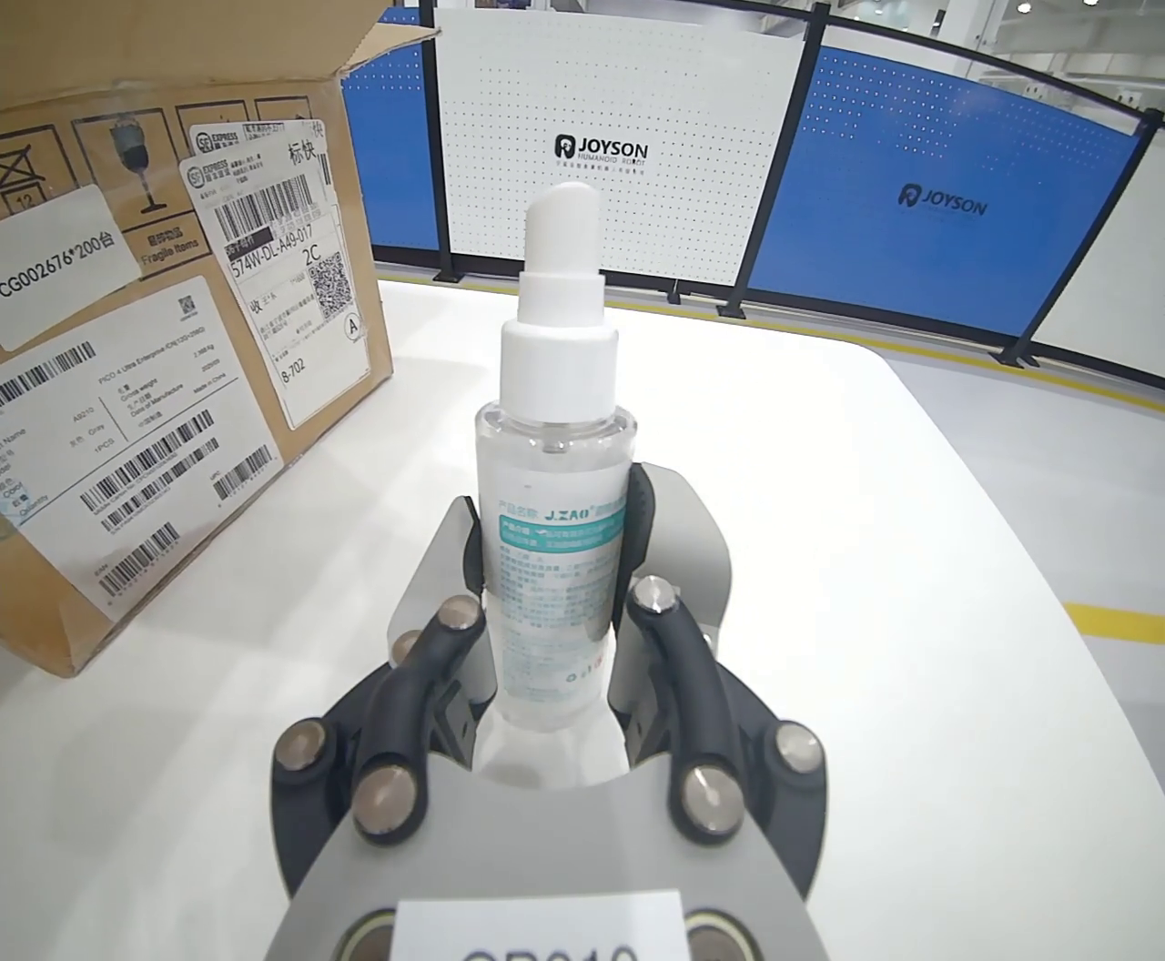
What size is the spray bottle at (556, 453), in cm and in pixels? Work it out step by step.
Physical size ≈ 13.2 cm
Endpoints: (545, 192), (569, 725)
Size in the image = √((569 - 545)² + (725 - 192)²) = 534 px
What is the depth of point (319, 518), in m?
0.210
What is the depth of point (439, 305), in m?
0.385
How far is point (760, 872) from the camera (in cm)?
5.1
